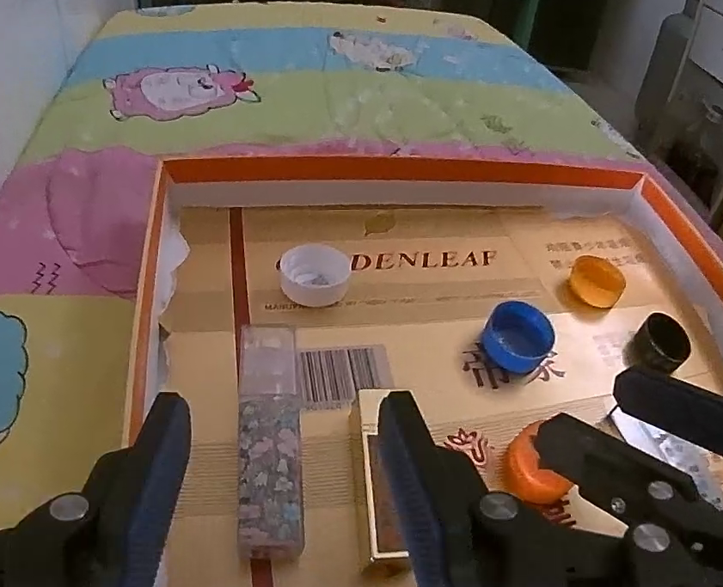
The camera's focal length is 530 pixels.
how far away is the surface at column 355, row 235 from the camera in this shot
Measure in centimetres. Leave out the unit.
26.6
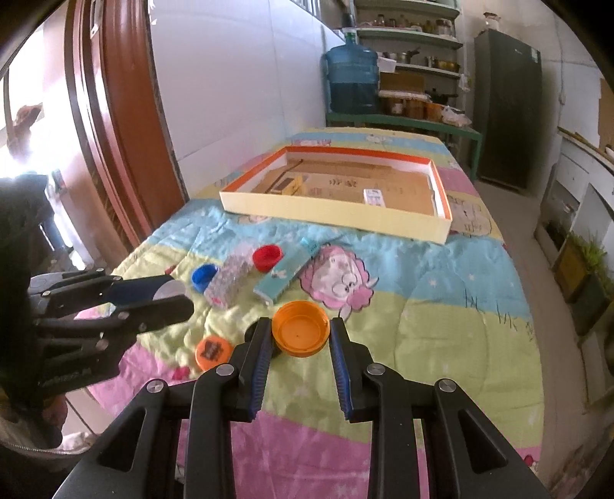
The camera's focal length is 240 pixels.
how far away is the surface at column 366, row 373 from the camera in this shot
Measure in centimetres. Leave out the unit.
7.8
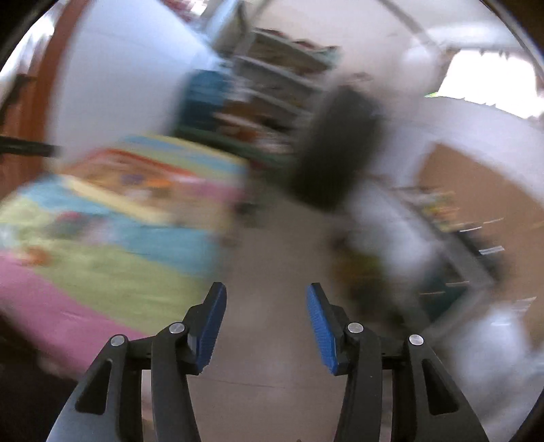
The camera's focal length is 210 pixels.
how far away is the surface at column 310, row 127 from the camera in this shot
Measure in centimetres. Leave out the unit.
215.6
